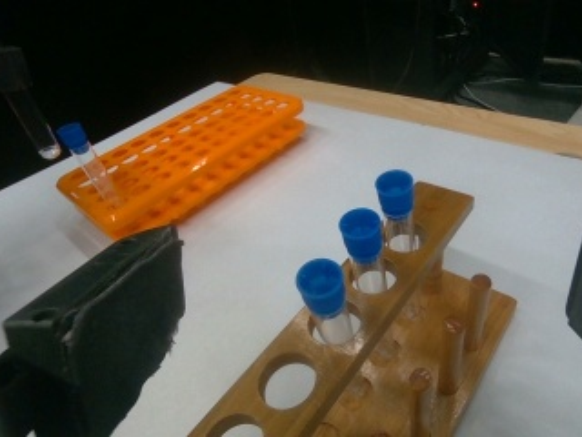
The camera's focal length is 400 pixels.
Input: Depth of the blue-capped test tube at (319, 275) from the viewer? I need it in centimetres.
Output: 14.1 cm or so.
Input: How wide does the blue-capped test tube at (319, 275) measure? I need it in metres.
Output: About 0.013 m.
